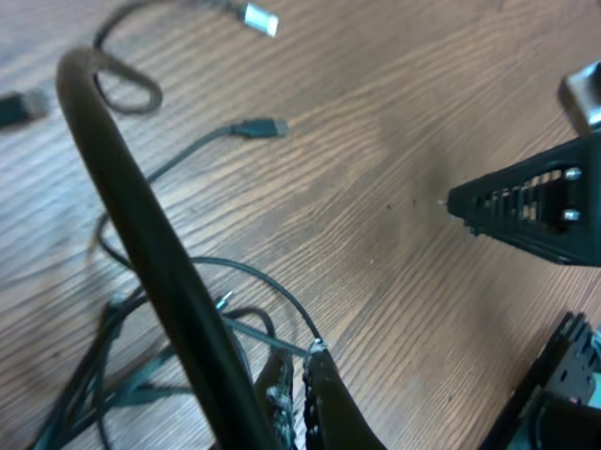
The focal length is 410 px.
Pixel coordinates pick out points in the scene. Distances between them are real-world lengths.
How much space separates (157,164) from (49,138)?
0.065 m

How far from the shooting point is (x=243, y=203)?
31.1 cm

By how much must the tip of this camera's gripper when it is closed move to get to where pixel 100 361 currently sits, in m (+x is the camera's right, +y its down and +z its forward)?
(-0.125, 0.051, 0.158)

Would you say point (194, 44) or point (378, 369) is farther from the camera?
point (378, 369)

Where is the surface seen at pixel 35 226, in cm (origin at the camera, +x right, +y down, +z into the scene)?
(-15.9, 0.1, 24.5)

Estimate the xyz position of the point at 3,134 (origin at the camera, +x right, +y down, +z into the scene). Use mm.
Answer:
(-177, -54, 242)

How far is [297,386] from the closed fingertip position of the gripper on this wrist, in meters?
0.238

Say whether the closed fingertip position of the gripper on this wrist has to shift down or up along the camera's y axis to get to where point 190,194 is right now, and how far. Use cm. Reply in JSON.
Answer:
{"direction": "up", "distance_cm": 5.6}

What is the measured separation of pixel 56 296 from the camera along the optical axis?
9.70 inches

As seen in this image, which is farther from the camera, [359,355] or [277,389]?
[359,355]

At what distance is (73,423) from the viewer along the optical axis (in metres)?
0.243

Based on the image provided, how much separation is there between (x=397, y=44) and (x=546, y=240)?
0.909 feet

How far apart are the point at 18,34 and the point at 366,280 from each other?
1.000ft

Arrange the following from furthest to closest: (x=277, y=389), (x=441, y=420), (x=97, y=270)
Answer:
(x=441, y=420)
(x=97, y=270)
(x=277, y=389)

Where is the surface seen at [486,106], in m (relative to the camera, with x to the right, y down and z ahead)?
(0.216, -0.137, 0.467)

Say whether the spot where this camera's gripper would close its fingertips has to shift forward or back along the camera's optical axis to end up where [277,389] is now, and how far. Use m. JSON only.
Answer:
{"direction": "back", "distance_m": 0.023}

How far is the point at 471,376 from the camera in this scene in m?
0.407

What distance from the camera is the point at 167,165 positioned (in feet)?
0.938

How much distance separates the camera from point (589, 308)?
1.723 feet

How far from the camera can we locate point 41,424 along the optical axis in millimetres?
236

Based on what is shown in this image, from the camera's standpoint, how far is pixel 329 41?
0.367 meters

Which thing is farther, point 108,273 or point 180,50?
point 180,50

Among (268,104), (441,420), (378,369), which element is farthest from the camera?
(441,420)

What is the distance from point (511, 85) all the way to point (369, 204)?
279mm

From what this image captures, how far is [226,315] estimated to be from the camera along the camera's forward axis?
0.295m

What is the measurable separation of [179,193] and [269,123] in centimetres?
9.1

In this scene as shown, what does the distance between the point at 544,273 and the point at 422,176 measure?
0.219 metres
